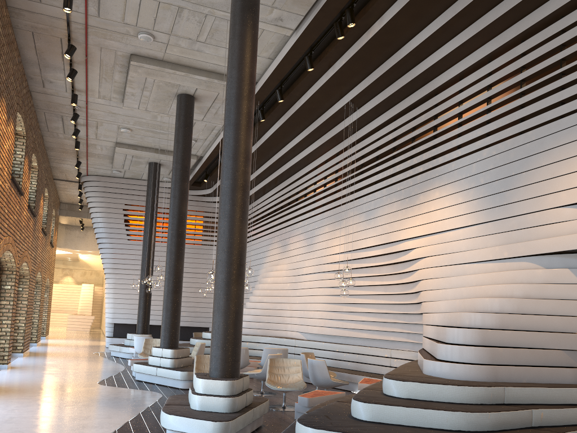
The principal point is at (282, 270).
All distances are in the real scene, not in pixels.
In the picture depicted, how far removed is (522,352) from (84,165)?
50.1ft

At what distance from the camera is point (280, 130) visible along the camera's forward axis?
11605mm

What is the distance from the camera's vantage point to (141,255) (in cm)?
1816

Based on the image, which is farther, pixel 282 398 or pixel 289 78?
pixel 289 78

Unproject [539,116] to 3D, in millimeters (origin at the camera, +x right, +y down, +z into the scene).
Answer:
(3150, -1879, 6094)

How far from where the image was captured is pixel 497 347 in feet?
17.8

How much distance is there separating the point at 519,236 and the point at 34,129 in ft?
37.1

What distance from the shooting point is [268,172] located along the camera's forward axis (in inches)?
568

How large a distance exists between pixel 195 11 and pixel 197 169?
8.22 m

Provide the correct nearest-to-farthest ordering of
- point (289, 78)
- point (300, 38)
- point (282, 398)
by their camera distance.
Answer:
point (300, 38) → point (282, 398) → point (289, 78)

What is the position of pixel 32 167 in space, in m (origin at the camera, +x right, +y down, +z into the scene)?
(-6.86, -2.81, 13.61)

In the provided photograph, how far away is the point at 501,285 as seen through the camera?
5964mm

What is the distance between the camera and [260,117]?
1095cm

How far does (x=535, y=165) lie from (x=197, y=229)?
13998mm

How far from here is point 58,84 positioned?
1060 centimetres

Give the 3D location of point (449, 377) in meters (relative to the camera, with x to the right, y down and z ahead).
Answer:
(1.73, 1.11, 5.13)

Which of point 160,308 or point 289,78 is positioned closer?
point 289,78

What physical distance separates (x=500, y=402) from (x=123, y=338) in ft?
51.0

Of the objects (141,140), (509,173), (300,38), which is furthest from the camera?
(141,140)

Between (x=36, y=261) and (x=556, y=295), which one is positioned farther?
(x=36, y=261)

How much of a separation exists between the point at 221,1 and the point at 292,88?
287 centimetres

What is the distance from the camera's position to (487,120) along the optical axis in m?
6.97

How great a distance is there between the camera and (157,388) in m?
9.34
